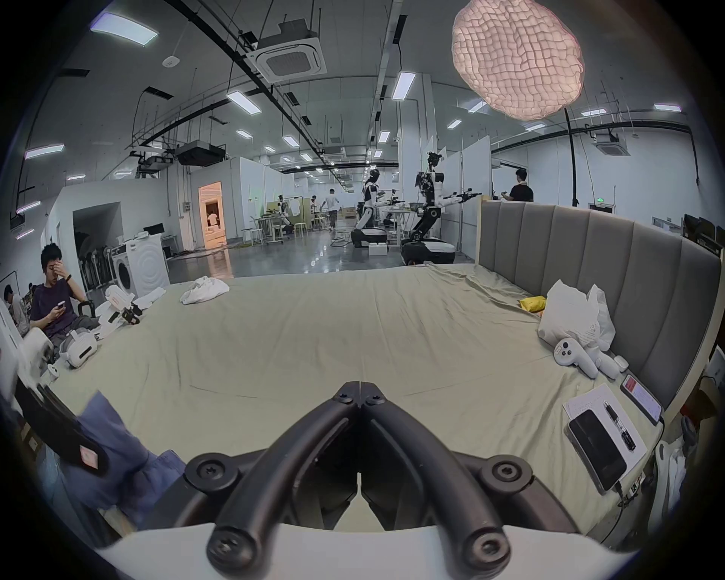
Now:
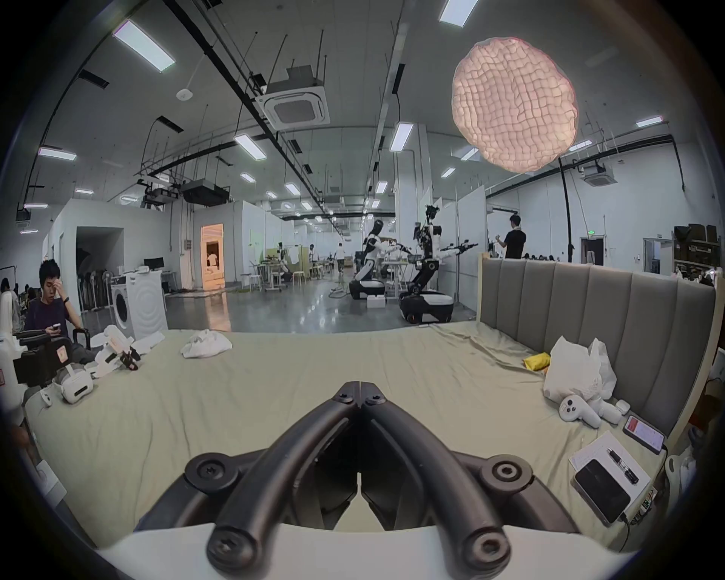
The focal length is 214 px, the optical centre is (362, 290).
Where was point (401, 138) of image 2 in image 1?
[403, 87]
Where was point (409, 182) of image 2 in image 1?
[412, 131]
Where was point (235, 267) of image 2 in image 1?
[236, 223]
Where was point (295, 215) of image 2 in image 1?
[295, 168]
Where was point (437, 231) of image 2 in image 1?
[440, 178]
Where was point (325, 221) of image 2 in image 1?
[326, 172]
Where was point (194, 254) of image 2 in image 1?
[193, 215]
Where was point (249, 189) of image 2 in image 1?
[245, 145]
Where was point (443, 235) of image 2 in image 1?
[446, 183]
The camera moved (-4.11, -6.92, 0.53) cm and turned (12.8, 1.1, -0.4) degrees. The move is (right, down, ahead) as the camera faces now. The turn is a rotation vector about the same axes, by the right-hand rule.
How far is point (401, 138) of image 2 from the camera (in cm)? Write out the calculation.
Same point in image 1: (403, 87)
Lens distortion: too large to triangulate
Depth ≈ 377.3 cm
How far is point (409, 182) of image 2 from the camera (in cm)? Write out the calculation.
Same point in image 1: (412, 131)
Lens distortion: too large to triangulate
Depth ≈ 560.9 cm
